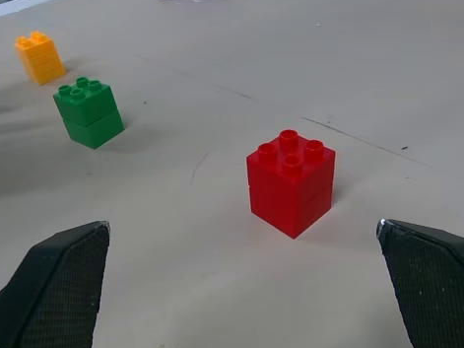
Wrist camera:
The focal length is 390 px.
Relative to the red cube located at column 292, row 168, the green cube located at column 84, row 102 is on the left in the image.
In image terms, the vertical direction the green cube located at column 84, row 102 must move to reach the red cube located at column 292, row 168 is down.
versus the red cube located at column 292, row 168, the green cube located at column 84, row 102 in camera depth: farther
